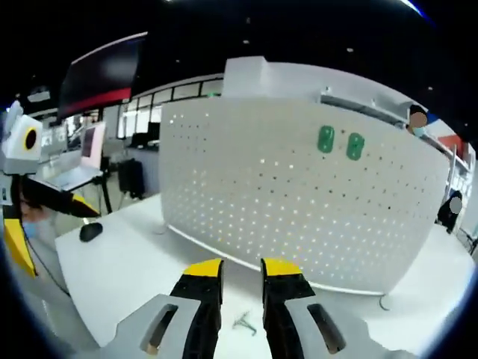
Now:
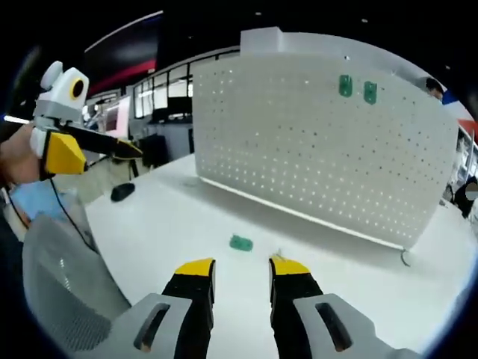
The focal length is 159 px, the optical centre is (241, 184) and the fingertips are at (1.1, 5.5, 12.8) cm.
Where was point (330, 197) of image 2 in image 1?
[305, 248]
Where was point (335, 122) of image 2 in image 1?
[312, 177]
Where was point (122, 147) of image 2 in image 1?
[77, 205]
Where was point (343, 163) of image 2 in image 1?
[320, 214]
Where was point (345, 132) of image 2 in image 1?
[322, 191]
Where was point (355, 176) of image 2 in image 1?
[333, 226]
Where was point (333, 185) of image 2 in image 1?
[308, 235]
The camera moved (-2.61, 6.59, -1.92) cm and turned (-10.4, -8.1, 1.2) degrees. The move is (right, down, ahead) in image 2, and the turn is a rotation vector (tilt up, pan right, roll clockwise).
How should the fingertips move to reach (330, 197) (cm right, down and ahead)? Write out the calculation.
In image 1: (305, 248)
Lens distortion: too large to triangulate
Estimated depth ≈ 31.3 cm
Right of the camera ≈ 19.7 cm
Down from the camera ≈ 2.9 cm
From the fingertips = (right, down, depth) - fingertips = (19.7, 2.9, 31.3) - (1.1, 5.5, 12.8) = (18.6, -2.6, 18.5) cm
If I closed now, would that point be between the fingertips? no
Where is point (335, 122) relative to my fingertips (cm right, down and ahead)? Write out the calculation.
In image 1: (312, 177)
Lens distortion: too large to triangulate
Estimated depth ≈ 24.6 cm
Right of the camera ≈ 17.8 cm
Down from the camera ≈ -11.9 cm
From the fingertips = (right, down, depth) - fingertips = (17.8, -11.9, 24.6) - (1.1, 5.5, 12.8) = (16.7, -17.4, 11.8) cm
If I closed now, would that point be between the fingertips? no
